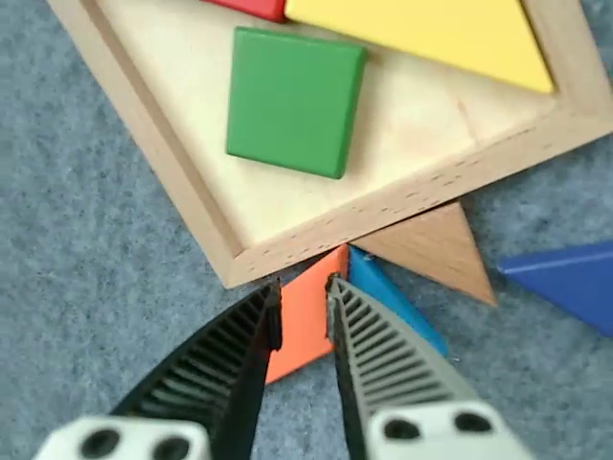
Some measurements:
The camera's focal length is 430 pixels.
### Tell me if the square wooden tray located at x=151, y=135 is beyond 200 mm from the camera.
No.

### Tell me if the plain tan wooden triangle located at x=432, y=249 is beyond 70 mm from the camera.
Yes.

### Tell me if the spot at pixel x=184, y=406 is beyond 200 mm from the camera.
No.

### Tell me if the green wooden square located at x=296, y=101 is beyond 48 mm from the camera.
Yes.

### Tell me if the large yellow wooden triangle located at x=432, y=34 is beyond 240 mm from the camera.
No.

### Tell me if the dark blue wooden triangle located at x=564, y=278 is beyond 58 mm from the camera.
Yes.

